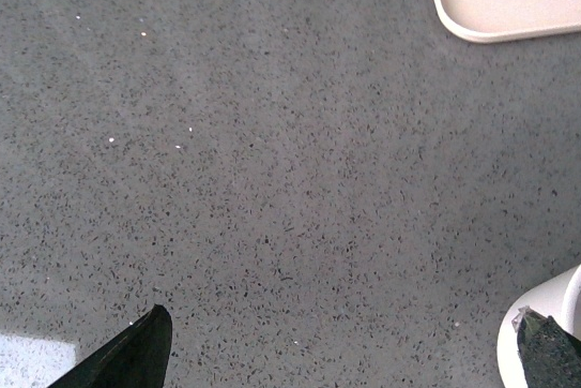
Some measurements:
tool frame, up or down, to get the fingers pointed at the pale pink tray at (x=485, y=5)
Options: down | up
up
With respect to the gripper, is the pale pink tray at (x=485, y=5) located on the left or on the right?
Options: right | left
right
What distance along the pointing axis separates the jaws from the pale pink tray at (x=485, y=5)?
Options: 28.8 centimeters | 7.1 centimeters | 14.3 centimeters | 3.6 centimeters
28.8 centimeters
